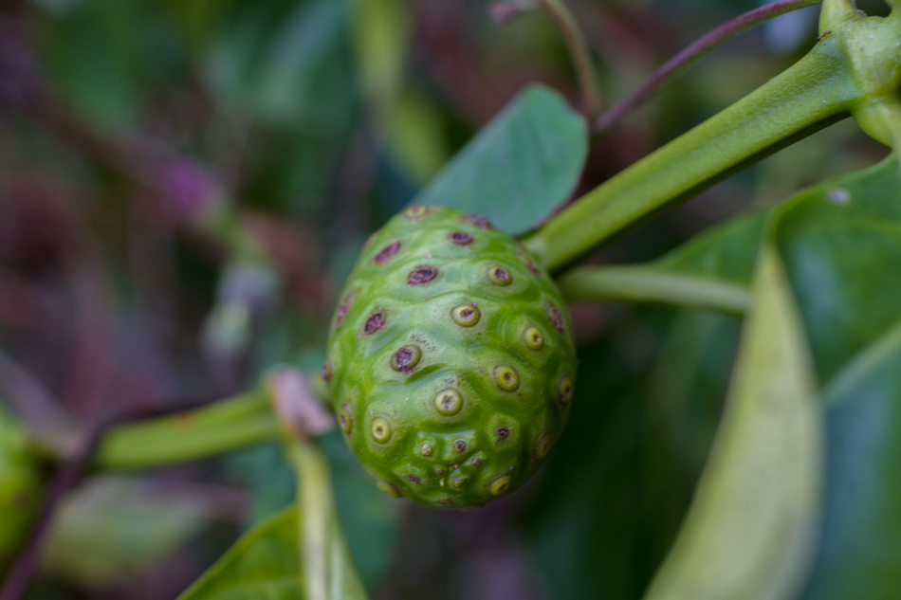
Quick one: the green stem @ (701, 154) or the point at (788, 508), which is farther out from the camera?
It's the green stem @ (701, 154).
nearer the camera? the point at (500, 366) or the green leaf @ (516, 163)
The point at (500, 366), by the look of it.
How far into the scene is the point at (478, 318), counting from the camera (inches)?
That's 6.3 inches.
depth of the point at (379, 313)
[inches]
That's 6.6 inches.
